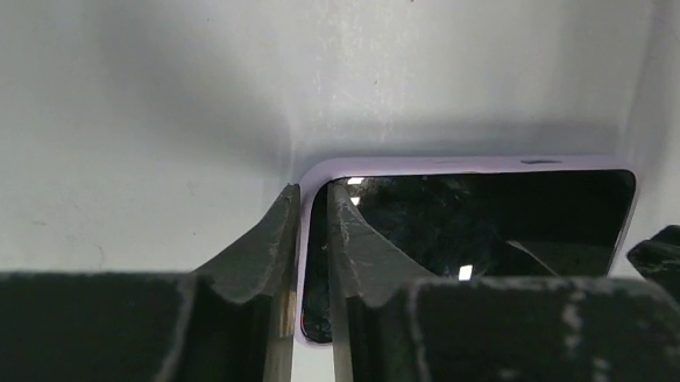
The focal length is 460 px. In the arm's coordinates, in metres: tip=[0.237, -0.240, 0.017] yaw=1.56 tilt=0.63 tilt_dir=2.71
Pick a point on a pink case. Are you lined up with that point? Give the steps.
Pink case: at (328, 170)
Spot straight below the gripper: (311, 197)
Gap right in the picture: about 0.007 m
Gap up in the picture: about 0.007 m
Picture right, in the arm's axes = (cos(yaw), sin(yaw)) = (cos(1.56), sin(1.56)) = (0.011, 1.000)
Picture up, in the arm's axes = (-sin(yaw), cos(yaw)) = (-1.000, 0.011)
Move = gap right * picture right + gap up * picture up = 0.007 * (0.011, 1.000) + 0.007 * (-1.000, 0.011) = (-0.007, 0.007) m
Goal = tip + move = (0.237, -0.240) + (-0.007, 0.007) = (0.230, -0.233) m
Distance to move = sqrt((-0.007)^2 + 0.007^2) = 0.010 m
Lined up (within 0.02 m)? 0.010 < 0.02, so yes
